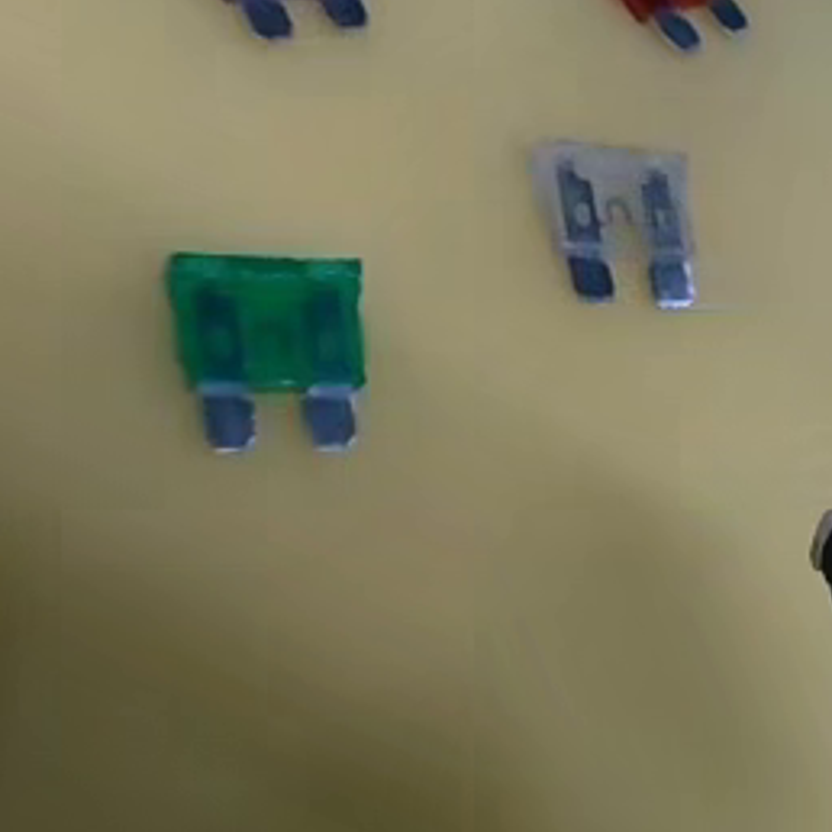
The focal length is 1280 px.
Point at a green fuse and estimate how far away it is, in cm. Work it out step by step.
Location: (269, 330)
Edges: (175, 351), (366, 351)
Apparent span = 366 − 175 = 191 px
True span ≈ 1.8 cm
Distance from the camera = focal length × true span / apparent span = 1280 × 1.8 / 191 = 12.1 cm
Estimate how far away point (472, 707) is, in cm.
11.1
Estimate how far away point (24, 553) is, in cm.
10.8
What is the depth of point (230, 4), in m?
0.143
